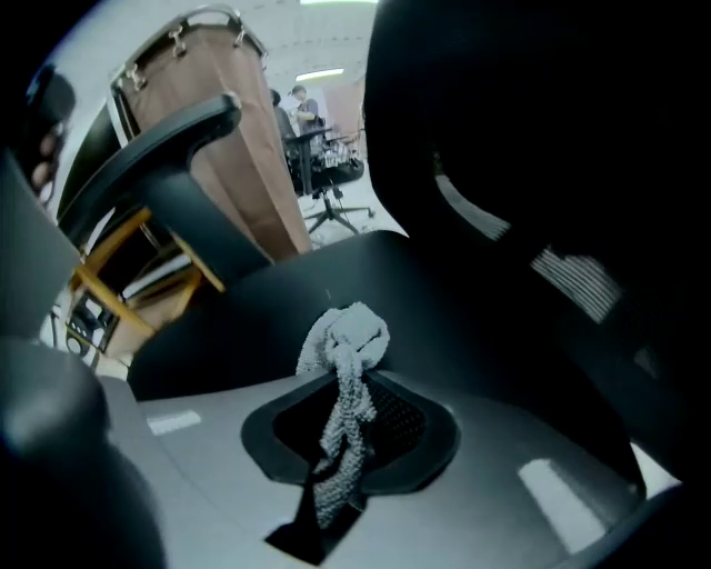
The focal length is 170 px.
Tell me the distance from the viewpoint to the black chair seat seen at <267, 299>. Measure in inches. 5.9
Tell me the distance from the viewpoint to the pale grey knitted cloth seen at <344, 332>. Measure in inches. 4.4
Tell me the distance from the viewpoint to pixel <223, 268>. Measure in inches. 6.8
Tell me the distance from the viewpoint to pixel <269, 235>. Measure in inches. 18.0
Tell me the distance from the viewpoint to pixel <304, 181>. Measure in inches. 30.7
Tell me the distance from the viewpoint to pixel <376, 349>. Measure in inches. 4.4
